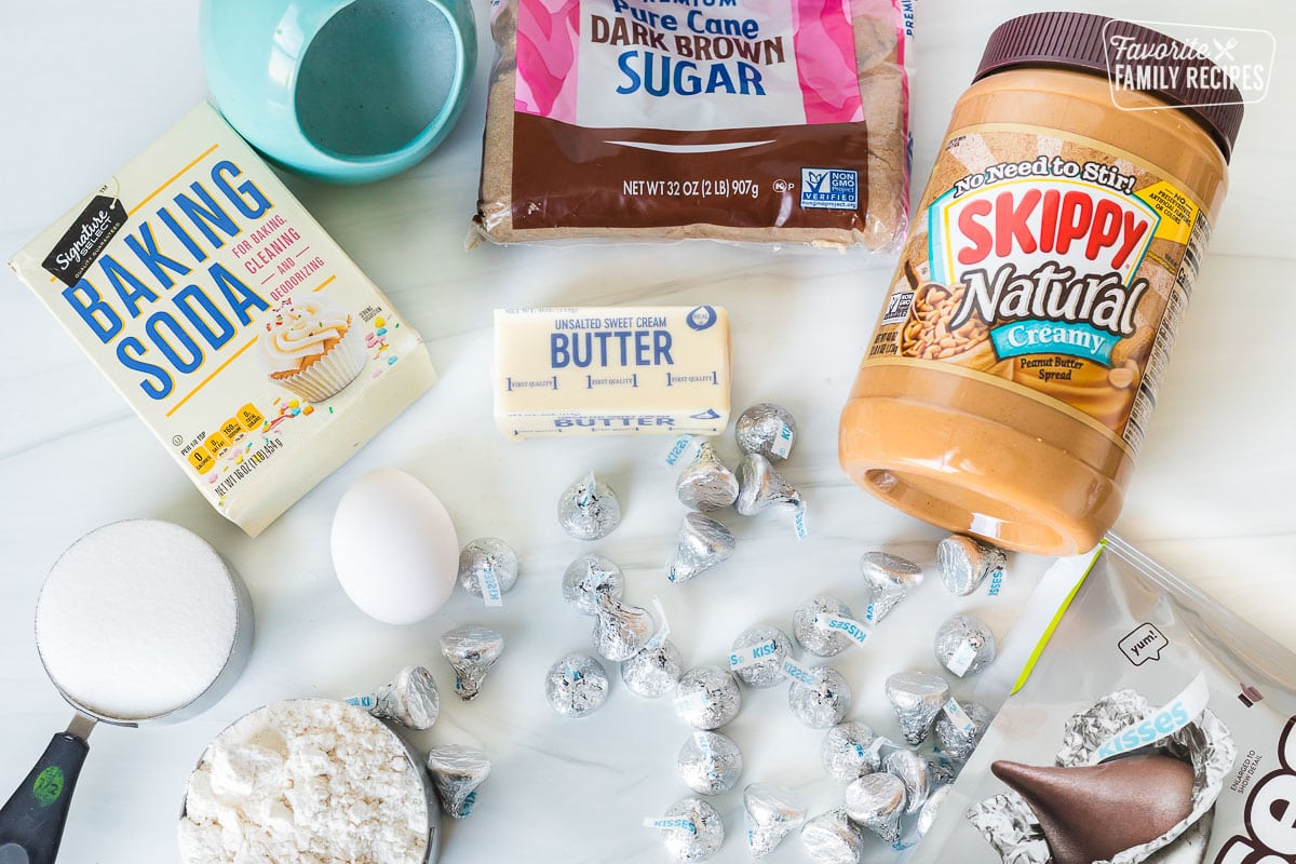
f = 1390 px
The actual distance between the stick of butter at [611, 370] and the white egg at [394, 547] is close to 9.9 cm.
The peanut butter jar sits 44.0 cm from the camera.
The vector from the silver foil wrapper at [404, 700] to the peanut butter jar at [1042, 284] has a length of 25.9 cm.
